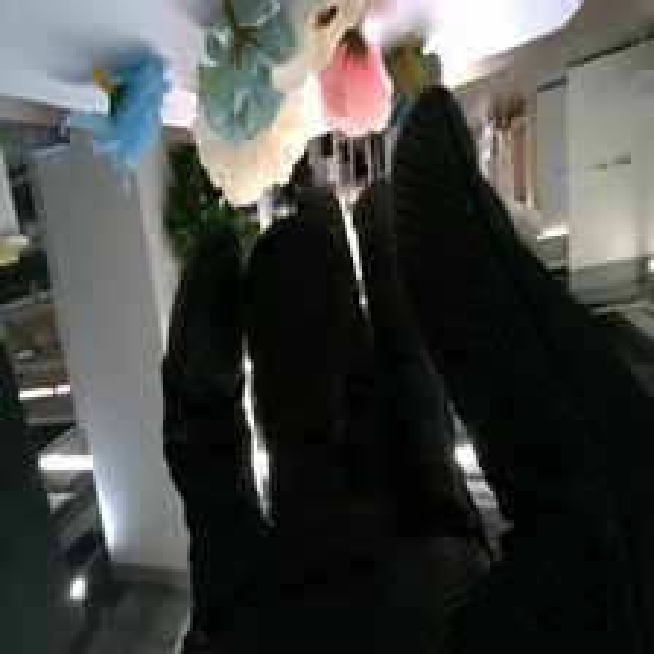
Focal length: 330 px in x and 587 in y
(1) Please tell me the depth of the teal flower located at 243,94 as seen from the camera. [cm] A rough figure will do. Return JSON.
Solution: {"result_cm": 14}
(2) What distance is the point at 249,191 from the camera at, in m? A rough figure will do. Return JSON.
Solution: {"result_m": 0.21}
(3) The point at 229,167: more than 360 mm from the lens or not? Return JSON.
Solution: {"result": false}
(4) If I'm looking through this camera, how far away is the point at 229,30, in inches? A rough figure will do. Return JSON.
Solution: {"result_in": 6}
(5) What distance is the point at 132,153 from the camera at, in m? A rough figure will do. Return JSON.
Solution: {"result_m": 0.17}
